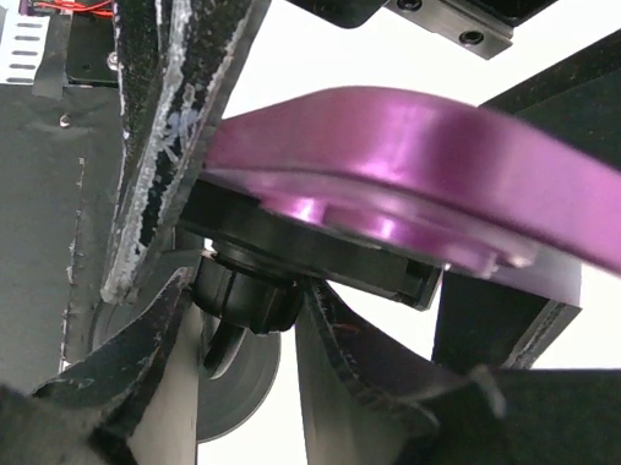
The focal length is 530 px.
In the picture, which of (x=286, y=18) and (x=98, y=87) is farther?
(x=286, y=18)

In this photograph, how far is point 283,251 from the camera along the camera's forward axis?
0.400 feet

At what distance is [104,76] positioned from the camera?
34.2 cm

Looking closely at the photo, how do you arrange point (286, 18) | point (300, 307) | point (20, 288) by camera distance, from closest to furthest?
point (300, 307) → point (20, 288) → point (286, 18)

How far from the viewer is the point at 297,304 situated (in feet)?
0.381

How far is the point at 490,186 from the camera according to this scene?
0.062 meters

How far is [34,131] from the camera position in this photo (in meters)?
0.326

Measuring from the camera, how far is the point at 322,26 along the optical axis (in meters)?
0.400

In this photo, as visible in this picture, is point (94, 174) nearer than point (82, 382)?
No

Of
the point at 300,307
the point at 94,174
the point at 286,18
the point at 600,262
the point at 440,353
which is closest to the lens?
the point at 600,262

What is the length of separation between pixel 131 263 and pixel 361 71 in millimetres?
335

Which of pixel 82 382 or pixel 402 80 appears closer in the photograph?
pixel 82 382

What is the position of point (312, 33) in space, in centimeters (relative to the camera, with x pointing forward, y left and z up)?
(39.6, -0.1, 15.0)

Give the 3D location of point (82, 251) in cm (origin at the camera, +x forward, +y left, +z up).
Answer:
(31.5, 14.1, -1.2)

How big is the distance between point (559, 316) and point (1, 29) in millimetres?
379

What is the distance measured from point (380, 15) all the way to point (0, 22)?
28.1cm

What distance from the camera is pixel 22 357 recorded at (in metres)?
0.291

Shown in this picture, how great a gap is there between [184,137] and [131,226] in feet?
0.067

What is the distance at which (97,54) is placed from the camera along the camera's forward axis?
0.345 meters

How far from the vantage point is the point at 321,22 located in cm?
40.0

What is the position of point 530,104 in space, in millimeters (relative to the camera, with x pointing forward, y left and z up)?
(134, -53, 31)

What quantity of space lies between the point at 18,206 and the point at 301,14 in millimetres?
247
